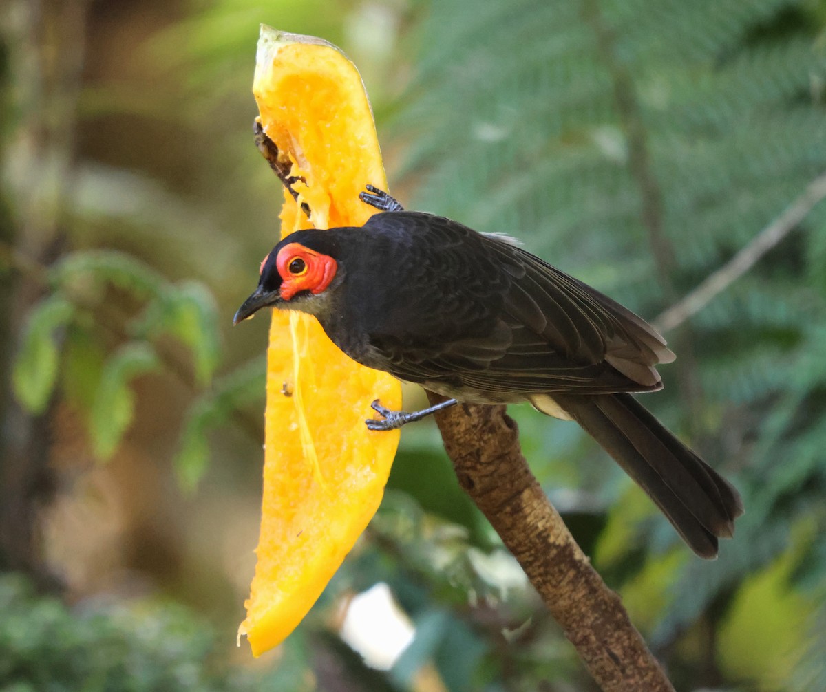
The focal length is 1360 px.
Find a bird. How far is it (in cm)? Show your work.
Pixel: (497, 342)
Opposite edges: (290, 234), (740, 503)
Size in pixels = √((740 - 290)² + (503 - 234)²) = 524 px
Actual size ≈ 20.3 cm
Depth = focal length × actual size / size in pixels = 1360 × 20.3 / 524 = 52.7 cm
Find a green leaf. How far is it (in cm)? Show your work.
Pixel: (214, 418)
Opposite edges: (177, 477), (260, 357)
Size in pixels = √((260 - 177)² + (477 - 357)²) = 146 px
Actual size ≈ 7.8 cm
Depth = focal length × actual size / size in pixels = 1360 × 7.8 / 146 = 72.7 cm
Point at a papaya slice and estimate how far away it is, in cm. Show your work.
Pixel: (303, 358)
Opposite edges: (273, 645), (318, 40)
Size in pixels = √((318 - 273)² + (645 - 40)²) = 607 px
Actual size ≈ 22.9 cm
Depth = focal length × actual size / size in pixels = 1360 × 22.9 / 607 = 51.3 cm
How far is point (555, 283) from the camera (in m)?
0.544
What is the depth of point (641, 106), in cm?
86.6
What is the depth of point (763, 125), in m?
0.859
